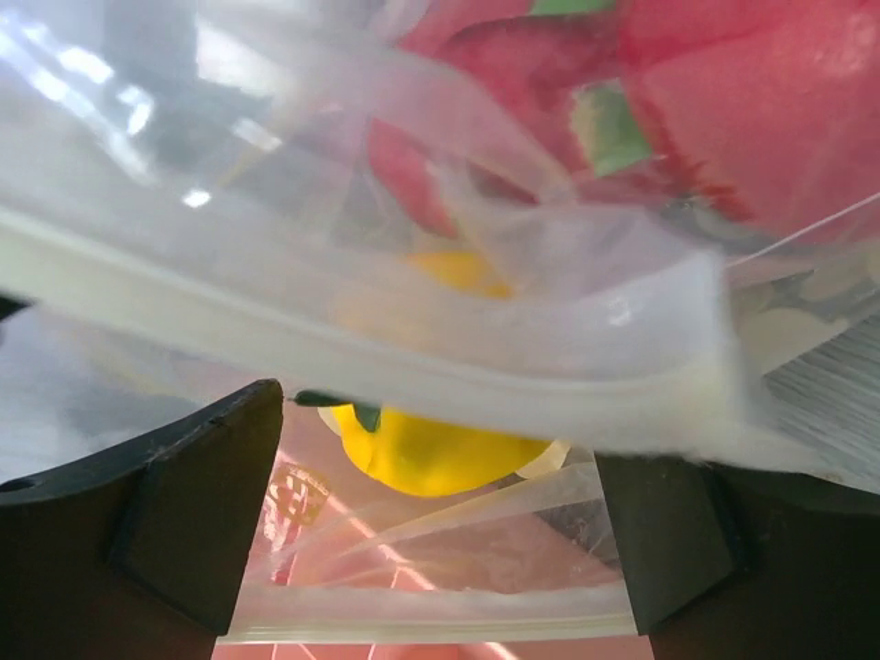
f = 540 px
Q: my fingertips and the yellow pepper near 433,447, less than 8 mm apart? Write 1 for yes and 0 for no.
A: 0
